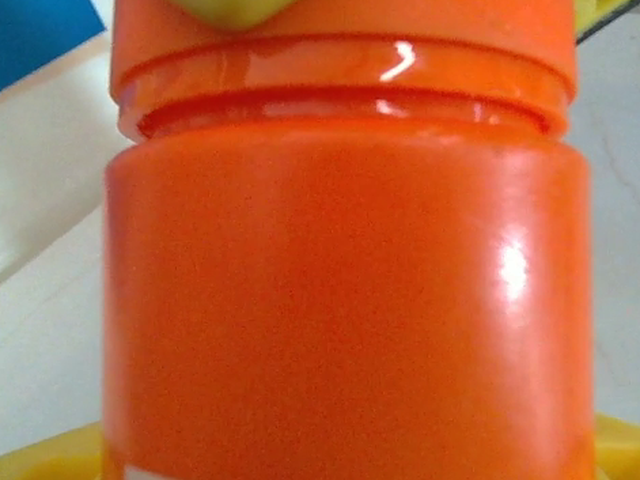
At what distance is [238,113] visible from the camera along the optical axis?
0.180 ft

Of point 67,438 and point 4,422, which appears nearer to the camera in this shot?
point 67,438

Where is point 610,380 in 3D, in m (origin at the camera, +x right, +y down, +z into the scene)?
(0.155, 0.075, 0.278)

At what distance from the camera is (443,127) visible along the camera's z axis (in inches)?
1.97

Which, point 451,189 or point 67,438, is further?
point 67,438

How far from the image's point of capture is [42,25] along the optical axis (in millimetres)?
458

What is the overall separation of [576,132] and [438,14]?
43.4cm

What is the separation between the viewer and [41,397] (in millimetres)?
369

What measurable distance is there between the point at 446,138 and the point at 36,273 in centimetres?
49.2

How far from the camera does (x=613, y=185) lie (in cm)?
37.6

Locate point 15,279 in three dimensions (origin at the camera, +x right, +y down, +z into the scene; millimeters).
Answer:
(-262, 34, 471)

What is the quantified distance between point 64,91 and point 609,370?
0.49 meters

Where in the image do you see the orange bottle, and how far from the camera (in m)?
(344, 346), 0.049 m

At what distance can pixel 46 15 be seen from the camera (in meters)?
0.46

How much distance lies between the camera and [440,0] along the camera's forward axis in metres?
0.05

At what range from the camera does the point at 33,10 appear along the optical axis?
449 millimetres

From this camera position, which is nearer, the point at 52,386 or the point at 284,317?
the point at 284,317

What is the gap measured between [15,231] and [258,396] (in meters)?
0.52
